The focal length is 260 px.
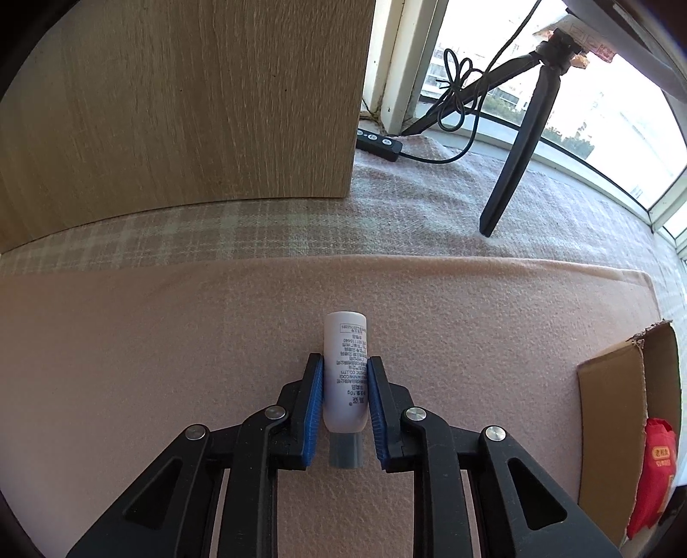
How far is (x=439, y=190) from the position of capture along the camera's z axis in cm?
20.2

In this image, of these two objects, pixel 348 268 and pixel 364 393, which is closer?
pixel 364 393

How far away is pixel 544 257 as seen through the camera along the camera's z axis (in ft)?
0.626

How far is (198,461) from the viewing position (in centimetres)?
5.3

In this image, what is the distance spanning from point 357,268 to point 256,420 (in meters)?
0.107

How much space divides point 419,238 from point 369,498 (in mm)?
165

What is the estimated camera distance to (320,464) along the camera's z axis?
110 millimetres

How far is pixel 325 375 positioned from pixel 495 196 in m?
0.178

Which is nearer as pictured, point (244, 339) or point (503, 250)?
point (244, 339)

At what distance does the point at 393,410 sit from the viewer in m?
0.083

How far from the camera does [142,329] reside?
126 millimetres

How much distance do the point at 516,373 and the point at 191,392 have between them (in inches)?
7.67

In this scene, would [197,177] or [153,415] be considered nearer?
[153,415]

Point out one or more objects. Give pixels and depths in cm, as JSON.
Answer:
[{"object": "pink mat", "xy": [172, 344], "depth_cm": 12.6}, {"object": "small white tube", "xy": [346, 374], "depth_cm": 10.8}]

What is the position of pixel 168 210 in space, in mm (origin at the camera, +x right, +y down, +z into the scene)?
(-138, -64, 166)

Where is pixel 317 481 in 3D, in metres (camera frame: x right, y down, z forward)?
(-0.014, 0.093, 0.106)

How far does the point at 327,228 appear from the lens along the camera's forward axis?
0.566 feet

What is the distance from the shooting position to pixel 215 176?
6.08 inches
